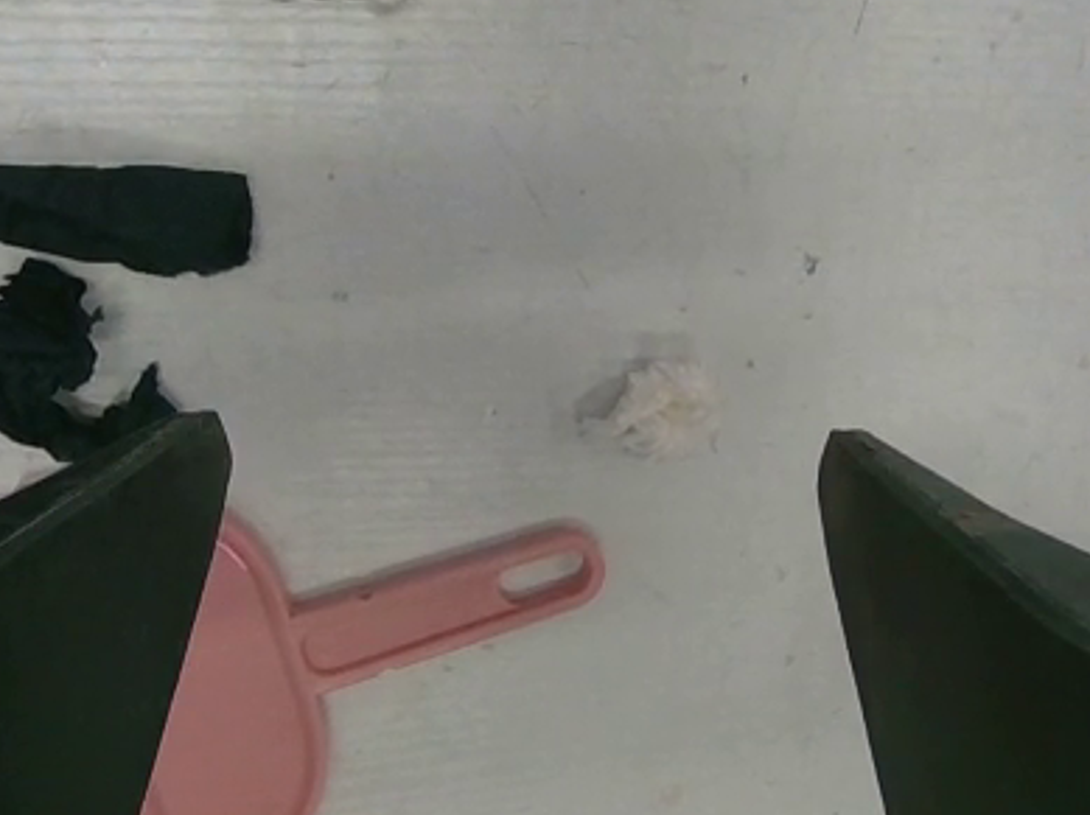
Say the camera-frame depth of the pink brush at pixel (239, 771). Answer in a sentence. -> The camera is 28.0 cm from the pink brush at pixel (239, 771).
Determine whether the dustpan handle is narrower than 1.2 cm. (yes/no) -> No.
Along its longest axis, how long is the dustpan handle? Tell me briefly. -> 8.0 cm end to end.
